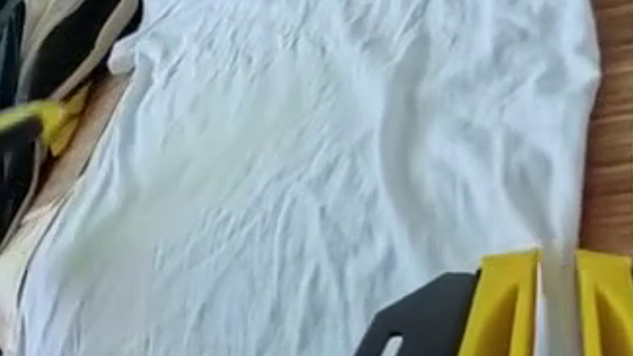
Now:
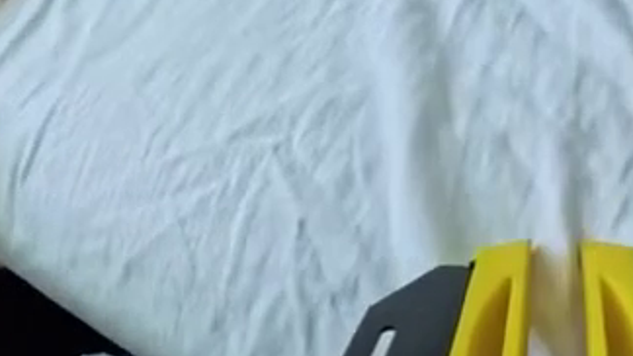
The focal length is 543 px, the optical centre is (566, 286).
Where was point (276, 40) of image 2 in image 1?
[287, 127]
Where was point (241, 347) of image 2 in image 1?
[290, 329]
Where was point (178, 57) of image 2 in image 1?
[217, 167]
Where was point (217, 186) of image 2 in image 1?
[259, 228]
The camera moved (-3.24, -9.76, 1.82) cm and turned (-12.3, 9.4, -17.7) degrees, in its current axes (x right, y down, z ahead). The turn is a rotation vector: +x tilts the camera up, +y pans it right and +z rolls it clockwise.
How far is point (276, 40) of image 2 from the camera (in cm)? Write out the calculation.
Same point in image 1: (287, 127)
Lens distortion: too large to triangulate
Depth by eye: about 23.2 cm
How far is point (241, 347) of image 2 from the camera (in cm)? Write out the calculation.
Same point in image 1: (290, 329)
Lens distortion: too large to triangulate
Depth by eye: about 19.0 cm
